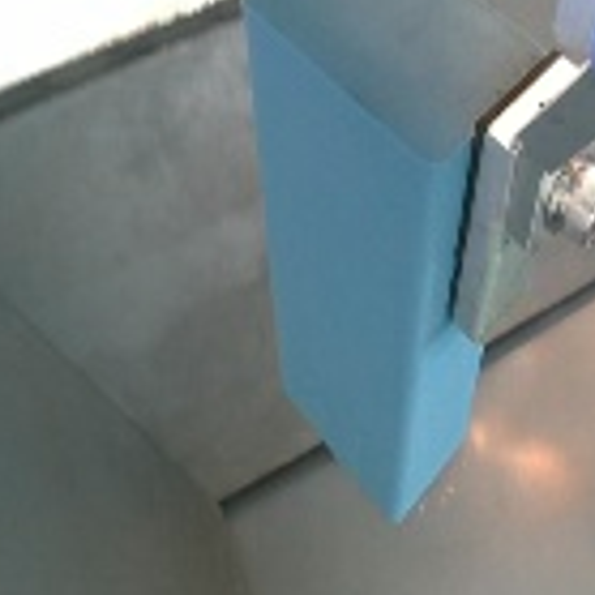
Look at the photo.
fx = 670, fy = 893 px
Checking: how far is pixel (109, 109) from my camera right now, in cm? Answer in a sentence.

Measured from the camera, pixel (109, 109) is 39.2 cm away.

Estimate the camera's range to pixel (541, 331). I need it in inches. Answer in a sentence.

Pixel (541, 331) is at a depth of 17.7 in.

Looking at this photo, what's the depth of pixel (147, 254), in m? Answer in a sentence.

The depth of pixel (147, 254) is 0.397 m.

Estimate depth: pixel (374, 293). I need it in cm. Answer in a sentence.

The camera is separated from pixel (374, 293) by 14.3 cm.

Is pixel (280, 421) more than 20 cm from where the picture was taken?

Yes

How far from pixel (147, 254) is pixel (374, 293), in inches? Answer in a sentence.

Pixel (374, 293) and pixel (147, 254) are 10.8 in apart.

